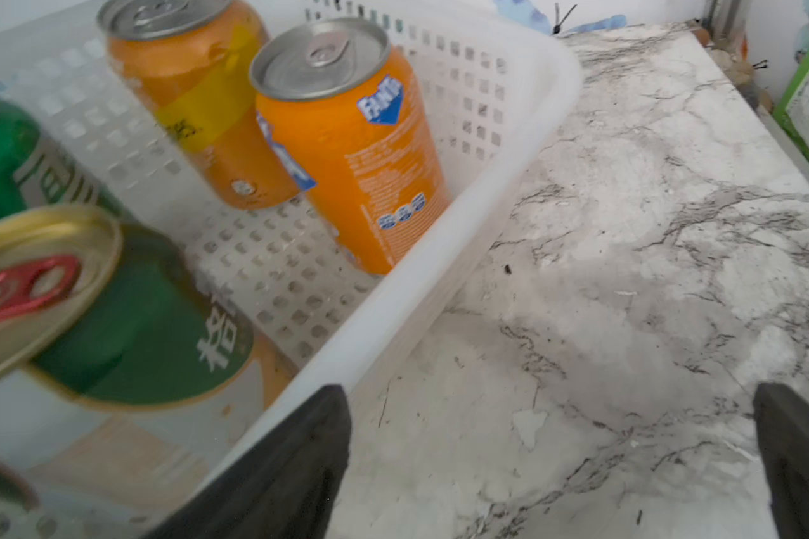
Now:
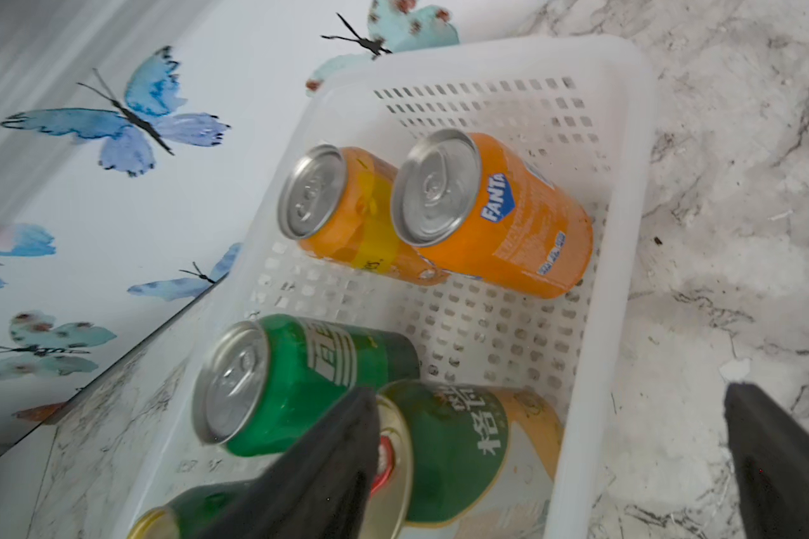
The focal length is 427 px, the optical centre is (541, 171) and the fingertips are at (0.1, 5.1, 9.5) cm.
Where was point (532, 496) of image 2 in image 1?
[224, 460]
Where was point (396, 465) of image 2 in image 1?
[65, 299]
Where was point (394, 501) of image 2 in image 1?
[26, 332]
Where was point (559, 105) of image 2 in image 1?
[480, 87]
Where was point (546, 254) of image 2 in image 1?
[396, 206]
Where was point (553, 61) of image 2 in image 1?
[497, 40]
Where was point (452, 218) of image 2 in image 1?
[324, 86]
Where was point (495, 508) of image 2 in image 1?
[168, 441]
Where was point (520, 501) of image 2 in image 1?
[207, 457]
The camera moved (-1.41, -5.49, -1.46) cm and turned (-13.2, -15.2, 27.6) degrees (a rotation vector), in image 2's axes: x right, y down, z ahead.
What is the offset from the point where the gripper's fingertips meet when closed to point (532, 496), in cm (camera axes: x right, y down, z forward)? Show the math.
In image 1: (224, 460)
Lens distortion: small, but non-square pixels can throw off triangulation
Depth: about 19.7 cm
Right of the camera: about -0.4 cm
Down from the camera: about 14.0 cm
From the fingertips = (right, down, depth) - fingertips = (-0.4, 14.0, 19.7) - (0.1, 5.1, 9.5) = (-0.5, 8.9, 10.2) cm
If I closed now, would that point be between the fingertips? no
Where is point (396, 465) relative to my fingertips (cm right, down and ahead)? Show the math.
In image 1: (65, 299)
Lens distortion: small, but non-square pixels can throw off triangulation
Depth: about 15.7 cm
Right of the camera: about -5.3 cm
Down from the camera: about 10.1 cm
From the fingertips = (right, down, depth) - fingertips = (-5.3, 10.1, 15.7) - (0.1, 5.1, 9.5) = (-5.4, 5.0, 6.2) cm
If I closed now, would that point be between the fingertips? no
